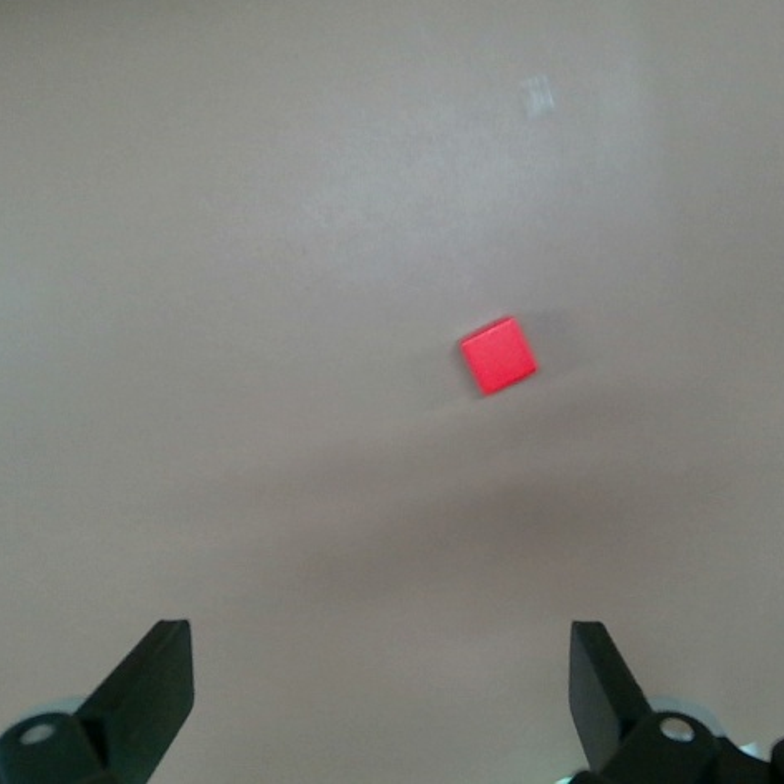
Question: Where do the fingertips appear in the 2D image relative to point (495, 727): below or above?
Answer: above

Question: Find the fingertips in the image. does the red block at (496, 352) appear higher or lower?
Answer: higher

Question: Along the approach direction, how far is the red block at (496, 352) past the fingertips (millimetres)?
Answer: 367 mm

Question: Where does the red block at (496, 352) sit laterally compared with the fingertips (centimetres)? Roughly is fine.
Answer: right: 7 cm

